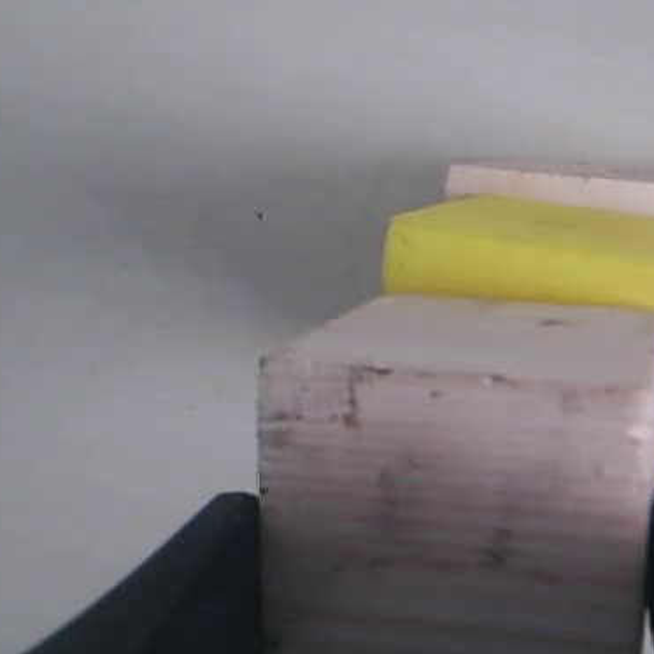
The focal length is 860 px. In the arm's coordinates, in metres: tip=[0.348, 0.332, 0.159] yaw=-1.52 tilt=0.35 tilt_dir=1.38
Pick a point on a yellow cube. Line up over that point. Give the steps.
Yellow cube: pixel (488, 246)
Where the gripper would land: (459, 555)
Error right in the picture ≈ -0.009 m, ignoring height (the point only appears right of the landing spot because of the viewpoint)
Error up in the picture ≈ 0.037 m
Picture right, in the arm's axes = (cos(yaw), sin(yaw)) = (cos(-1.52), sin(-1.52)) = (0.051, -0.999)
Picture up, in the arm's axes = (-sin(yaw), cos(yaw)) = (0.999, 0.051)
Move = error right × picture right + error up × picture up = -0.009 × (0.051, -0.999) + 0.037 × (0.999, 0.051) = (0.037, 0.011) m
Goal = tip + move = (0.348, 0.332) + (0.037, 0.011) = (0.385, 0.343) m
Length of the move = √(0.037² + 0.011²) = 0.039 m
Lined up already (within 0.02 m)? 0.039 ≥ 0.02, so no
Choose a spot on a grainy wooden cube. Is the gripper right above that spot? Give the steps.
Grainy wooden cube: pixel (460, 447)
Where the gripper would land: (459, 555)
Error right in the picture ≈ 0.003 m
Error up in the picture ≈ 0.022 m
Picture right, in the arm's axes = (cos(yaw), sin(yaw)) = (cos(-1.52), sin(-1.52)) = (0.051, -0.999)
Picture up, in the arm's axes = (-sin(yaw), cos(yaw)) = (0.999, 0.051)
Move = error right × picture right + error up × picture up = 0.003 × (0.051, -0.999) + 0.022 × (0.999, 0.051) = (0.022, -0.002) m
Goal = tip + move = (0.348, 0.332) + (0.022, -0.002) = (0.370, 0.330) m
Length of the move = √(0.022² + (-0.002)²) = 0.022 m
Lined up (within 0.02 m)? 0.022 ≥ 0.02, so no
